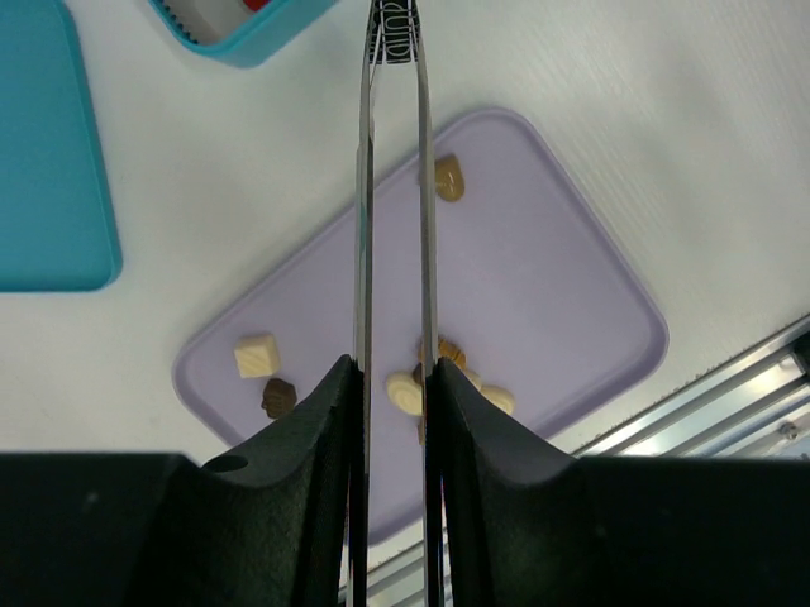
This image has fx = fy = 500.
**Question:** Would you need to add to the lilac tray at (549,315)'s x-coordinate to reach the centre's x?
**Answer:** no

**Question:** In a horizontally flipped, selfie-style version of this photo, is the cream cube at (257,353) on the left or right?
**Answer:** right

